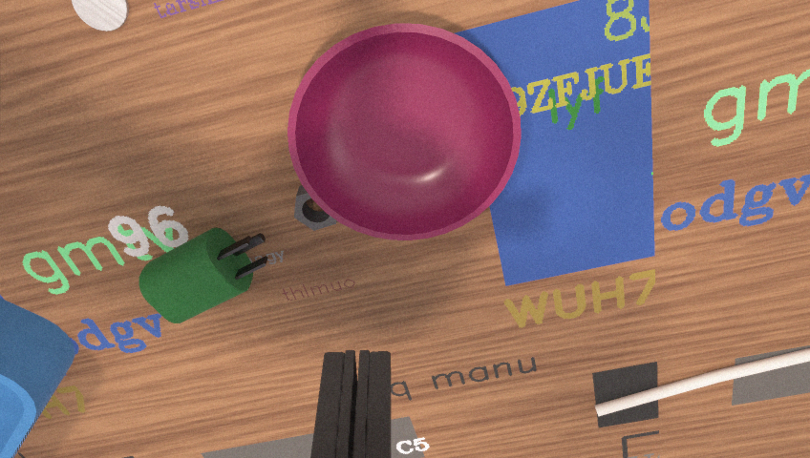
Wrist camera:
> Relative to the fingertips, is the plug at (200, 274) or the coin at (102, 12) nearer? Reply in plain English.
The jaws are nearer to one of the plug at (200, 274) and the coin at (102, 12), namely the plug.
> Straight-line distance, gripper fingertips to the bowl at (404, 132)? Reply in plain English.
The Euclidean distance from the gripper fingertips to the bowl at (404, 132) is 13 cm.
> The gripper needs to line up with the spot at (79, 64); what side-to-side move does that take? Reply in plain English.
For the fingers to line up with the spot at (79, 64), the hand should shift 12 cm left.
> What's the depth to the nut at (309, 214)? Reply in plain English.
The camera is separated from the nut at (309, 214) by 26 cm.
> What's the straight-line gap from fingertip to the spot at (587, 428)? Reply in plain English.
Measured at the fingertips, my distance to the spot at (587, 428) is 26 cm.
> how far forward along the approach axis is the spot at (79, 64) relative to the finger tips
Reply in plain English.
The axial distance from the jaws to the spot at (79, 64) is 13 cm.
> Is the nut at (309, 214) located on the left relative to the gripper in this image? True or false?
True.
